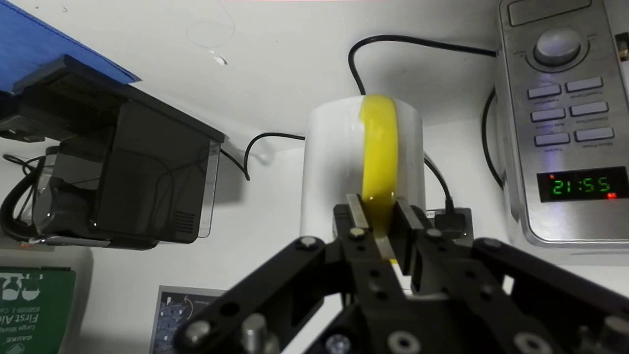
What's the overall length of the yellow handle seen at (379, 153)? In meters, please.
0.072
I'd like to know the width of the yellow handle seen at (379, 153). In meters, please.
0.016
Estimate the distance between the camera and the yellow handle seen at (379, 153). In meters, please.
0.159
